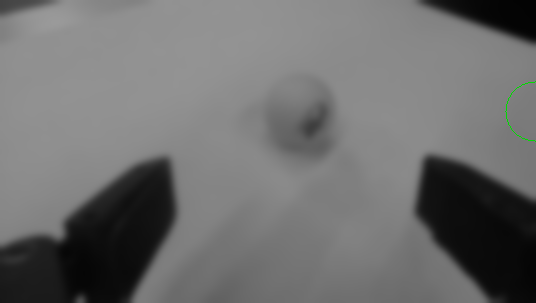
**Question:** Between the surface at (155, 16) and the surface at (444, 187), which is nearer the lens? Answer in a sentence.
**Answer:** Of the surface at (444, 187) and the surface at (155, 16), the lower depth value goes to the surface at (444, 187).

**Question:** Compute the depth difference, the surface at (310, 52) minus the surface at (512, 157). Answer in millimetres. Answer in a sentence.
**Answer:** From the viewpoint, the surface at (310, 52) is farther than the surface at (512, 157) by approximately 58 millimetres.

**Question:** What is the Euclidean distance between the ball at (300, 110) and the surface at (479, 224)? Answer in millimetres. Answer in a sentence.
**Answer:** A straight line from the ball at (300, 110) to the surface at (479, 224) would be 89 millimetres long.

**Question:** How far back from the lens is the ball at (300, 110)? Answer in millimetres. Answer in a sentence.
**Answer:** The scene depth at the ball at (300, 110) is 136 millimetres.

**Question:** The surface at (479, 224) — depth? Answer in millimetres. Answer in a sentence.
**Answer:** The surface at (479, 224) lies at roughly 60 millimetres from the camera.

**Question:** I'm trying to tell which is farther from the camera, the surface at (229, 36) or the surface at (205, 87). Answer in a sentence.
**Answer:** In this photo, of the surface at (229, 36) and the surface at (205, 87), the more distant one is the surface at (229, 36).

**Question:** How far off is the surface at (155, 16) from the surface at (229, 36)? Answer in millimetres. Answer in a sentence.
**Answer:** The 3D distance between the surface at (229, 36) and the surface at (155, 16) comes to 75 millimetres.

